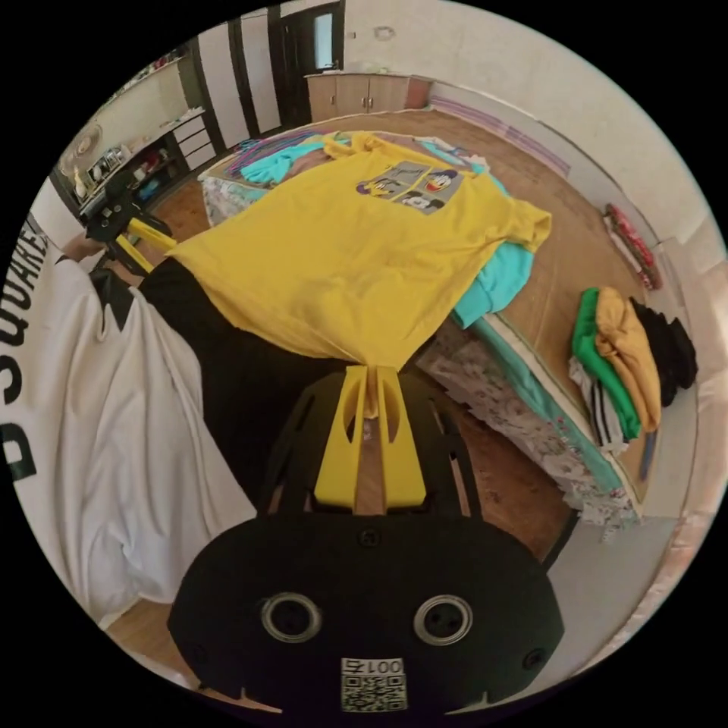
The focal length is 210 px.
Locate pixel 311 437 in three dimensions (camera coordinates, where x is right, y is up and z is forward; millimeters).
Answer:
(-21, -25, 76)

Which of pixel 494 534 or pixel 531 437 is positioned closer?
pixel 494 534

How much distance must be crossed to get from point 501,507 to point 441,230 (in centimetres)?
102.9

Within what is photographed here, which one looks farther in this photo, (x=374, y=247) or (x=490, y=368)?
(x=490, y=368)

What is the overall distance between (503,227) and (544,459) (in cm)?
62.7

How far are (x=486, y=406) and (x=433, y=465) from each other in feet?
1.722

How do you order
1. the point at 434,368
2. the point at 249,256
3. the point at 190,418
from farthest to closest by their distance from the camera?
the point at 434,368 → the point at 249,256 → the point at 190,418

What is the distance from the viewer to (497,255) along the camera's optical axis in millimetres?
329

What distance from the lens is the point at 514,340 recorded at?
12.31 inches

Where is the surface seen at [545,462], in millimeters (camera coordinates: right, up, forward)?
(551, -286, 480)

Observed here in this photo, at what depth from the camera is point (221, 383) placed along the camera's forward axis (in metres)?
0.179

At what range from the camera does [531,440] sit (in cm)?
45.8

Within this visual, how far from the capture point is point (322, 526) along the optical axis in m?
0.046

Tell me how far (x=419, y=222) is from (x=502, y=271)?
0.177 metres

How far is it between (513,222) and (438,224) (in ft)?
0.511

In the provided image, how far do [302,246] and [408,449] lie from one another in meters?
0.308

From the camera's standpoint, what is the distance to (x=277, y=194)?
0.286 metres

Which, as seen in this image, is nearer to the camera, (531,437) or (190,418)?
(190,418)

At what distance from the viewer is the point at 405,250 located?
0.929 ft

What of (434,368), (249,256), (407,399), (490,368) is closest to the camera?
(407,399)

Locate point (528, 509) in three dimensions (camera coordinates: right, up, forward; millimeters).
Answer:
(767, -663, 698)

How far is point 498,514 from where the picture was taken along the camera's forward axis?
0.691m

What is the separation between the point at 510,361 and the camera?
319 mm
